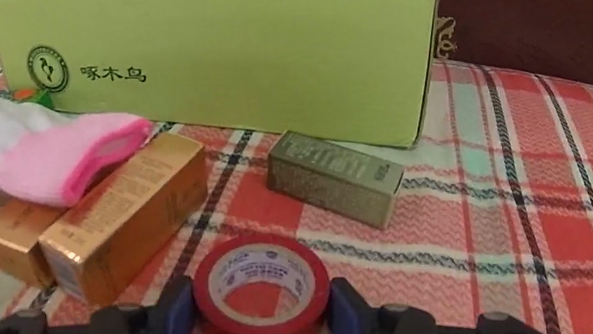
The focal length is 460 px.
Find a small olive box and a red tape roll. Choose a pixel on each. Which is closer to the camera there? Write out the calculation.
Small olive box: pixel (325, 175), depth: about 20.3 cm
Red tape roll: pixel (249, 259), depth: about 14.8 cm
Depths: 14.8 < 20.3
Answer: red tape roll
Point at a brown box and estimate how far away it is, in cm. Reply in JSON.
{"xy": [125, 219], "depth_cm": 16.4}
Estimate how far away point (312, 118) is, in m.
0.249
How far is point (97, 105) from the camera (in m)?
0.282
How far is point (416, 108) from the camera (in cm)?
22.9
